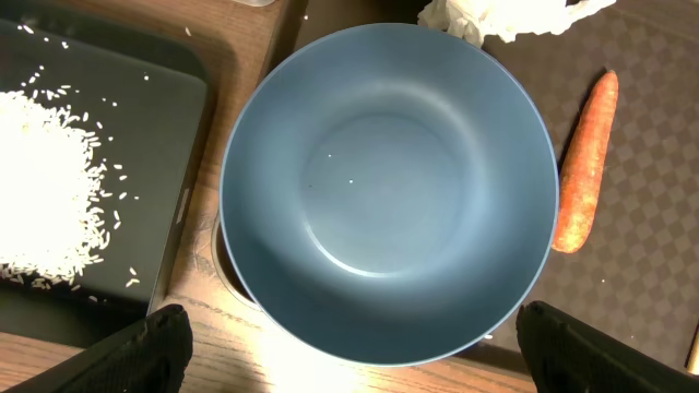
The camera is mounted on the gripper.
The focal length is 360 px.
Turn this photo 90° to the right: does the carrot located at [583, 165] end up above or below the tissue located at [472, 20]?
below
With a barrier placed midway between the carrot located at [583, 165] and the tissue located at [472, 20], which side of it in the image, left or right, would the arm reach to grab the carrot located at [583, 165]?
right
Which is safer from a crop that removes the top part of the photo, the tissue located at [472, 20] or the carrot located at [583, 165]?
the carrot
